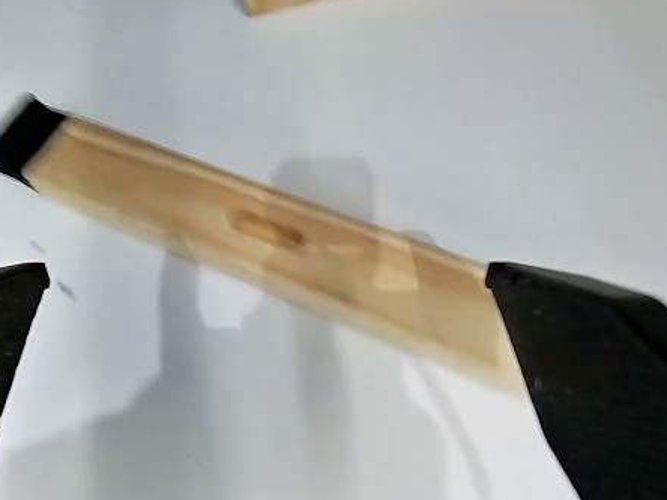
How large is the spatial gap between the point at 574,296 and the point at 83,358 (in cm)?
16.8

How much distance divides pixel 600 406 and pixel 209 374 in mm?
132

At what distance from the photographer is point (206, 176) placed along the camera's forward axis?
0.17 metres

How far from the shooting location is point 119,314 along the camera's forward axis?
0.18 metres

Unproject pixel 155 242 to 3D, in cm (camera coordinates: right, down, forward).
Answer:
(-7.3, -0.3, 17.9)

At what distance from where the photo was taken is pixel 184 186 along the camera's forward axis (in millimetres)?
173

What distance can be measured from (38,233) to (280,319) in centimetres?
11.3

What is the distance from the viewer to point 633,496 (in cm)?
6.7

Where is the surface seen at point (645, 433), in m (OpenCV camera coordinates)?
(0.041, 0.024, 0.066)

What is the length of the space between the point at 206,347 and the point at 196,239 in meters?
0.04

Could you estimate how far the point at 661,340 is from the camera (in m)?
0.07

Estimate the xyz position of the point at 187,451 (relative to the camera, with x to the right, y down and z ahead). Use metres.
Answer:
(-0.053, 0.074, 0.162)

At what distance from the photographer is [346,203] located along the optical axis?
0.19 meters

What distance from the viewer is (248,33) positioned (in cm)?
21.9

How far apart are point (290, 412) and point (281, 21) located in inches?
7.08

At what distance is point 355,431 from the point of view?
0.17m

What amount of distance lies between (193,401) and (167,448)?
18mm

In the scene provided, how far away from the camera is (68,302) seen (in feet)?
0.58
